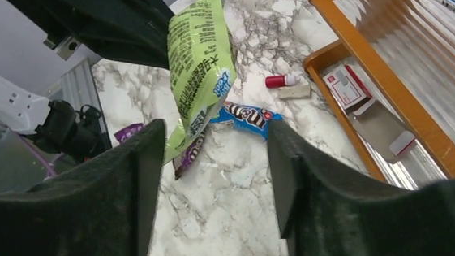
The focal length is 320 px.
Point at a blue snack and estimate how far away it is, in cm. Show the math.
Position in the image: (250, 119)
Opposite edges: (243, 129), (250, 106)
Size in the image = sqrt((250 - 243)^2 + (129 - 106)^2) = 24 px
Physical size ≈ 3.9 cm
Depth = focal length * physical size / size in the image = 320 * 3.9 / 24 = 52.0 cm
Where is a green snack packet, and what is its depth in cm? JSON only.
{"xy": [203, 74], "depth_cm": 13.6}
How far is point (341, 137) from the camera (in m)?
0.46
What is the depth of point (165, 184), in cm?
54.7
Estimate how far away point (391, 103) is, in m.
0.30
